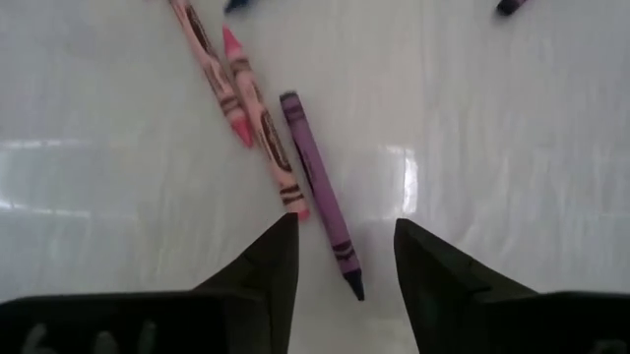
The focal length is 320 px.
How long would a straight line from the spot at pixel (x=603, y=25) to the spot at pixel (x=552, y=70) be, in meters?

~0.042 m

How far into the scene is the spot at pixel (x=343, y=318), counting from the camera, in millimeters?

~123 mm

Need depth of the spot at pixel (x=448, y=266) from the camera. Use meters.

~0.070 m

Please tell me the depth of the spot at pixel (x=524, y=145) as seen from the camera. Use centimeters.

~14.5 cm

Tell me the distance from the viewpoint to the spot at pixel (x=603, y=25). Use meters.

~0.163 m

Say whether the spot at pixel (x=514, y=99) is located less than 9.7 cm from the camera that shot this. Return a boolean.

false

